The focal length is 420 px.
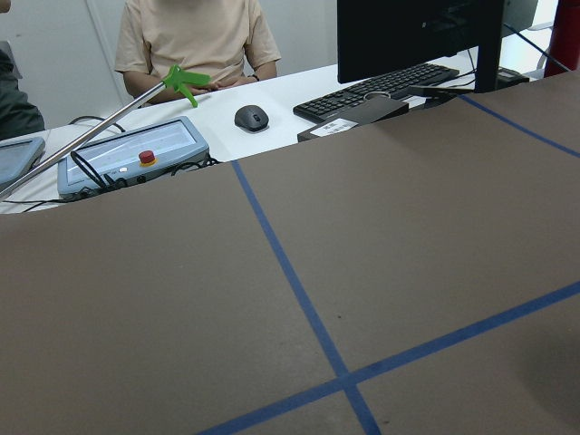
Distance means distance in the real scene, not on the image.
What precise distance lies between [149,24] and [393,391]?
4.749ft

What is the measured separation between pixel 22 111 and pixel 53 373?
1323 mm

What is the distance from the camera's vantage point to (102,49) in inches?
82.27

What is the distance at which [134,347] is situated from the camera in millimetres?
360

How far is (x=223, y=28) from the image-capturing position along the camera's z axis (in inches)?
56.20

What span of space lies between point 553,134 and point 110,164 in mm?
768

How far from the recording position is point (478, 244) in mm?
410

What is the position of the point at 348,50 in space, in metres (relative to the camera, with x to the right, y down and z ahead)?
(0.100, -0.285, 0.718)

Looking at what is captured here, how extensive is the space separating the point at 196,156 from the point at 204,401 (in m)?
0.598

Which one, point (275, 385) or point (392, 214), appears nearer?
point (275, 385)

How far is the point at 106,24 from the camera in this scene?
6.697 feet

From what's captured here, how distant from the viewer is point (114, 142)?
92.5 cm

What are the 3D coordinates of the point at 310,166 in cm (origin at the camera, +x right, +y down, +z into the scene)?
(2.8, -6.9, 58.3)

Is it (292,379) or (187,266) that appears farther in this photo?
(187,266)

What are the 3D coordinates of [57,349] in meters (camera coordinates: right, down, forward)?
(-0.206, 0.118, 0.369)

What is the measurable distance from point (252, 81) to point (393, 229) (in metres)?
1.093

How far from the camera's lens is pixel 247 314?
374 millimetres

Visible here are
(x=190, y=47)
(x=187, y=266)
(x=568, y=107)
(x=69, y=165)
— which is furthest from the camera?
(x=190, y=47)

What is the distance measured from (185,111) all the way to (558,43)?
2.864 feet

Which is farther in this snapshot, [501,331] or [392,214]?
[392,214]

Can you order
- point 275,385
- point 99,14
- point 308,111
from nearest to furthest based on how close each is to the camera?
1. point 275,385
2. point 308,111
3. point 99,14

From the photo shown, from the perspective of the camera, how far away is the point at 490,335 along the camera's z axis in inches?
12.75

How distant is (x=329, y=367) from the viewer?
31.9 centimetres
